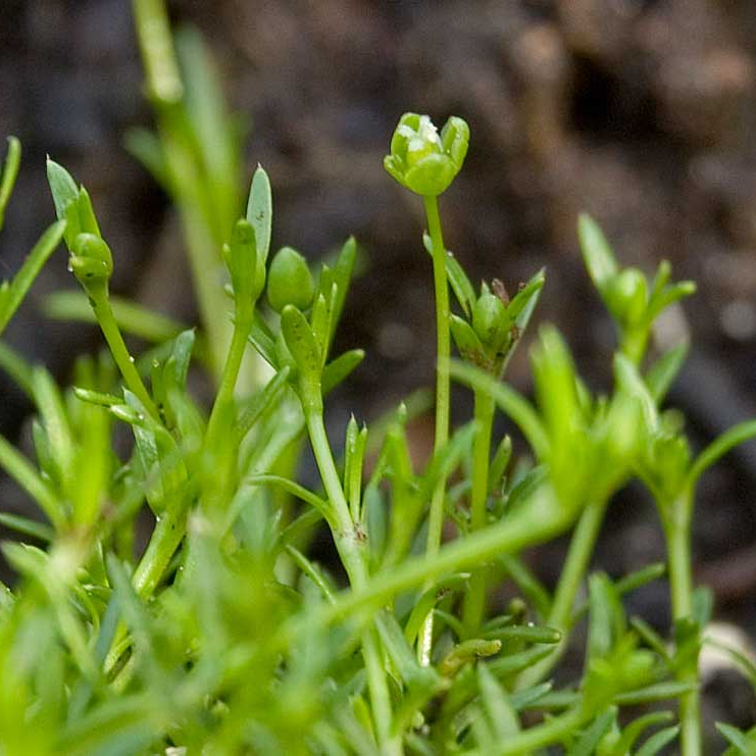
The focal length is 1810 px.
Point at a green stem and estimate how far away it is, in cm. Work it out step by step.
Pixel: (438, 405)
Edges: (430, 662), (434, 197)
Span in the image = √((434 - 430)² + (662 - 197)²) = 465 px
Physical span ≈ 1.6 cm
Distance = focal length · physical span / span in the image = 1810 · 1.6 / 465 = 6.2 cm
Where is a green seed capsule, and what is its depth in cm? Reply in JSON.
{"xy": [290, 281], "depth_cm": 6.1}
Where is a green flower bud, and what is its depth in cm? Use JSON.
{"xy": [426, 153], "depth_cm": 6.0}
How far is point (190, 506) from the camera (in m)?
0.060
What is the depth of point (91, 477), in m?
0.051
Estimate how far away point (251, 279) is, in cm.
5.9
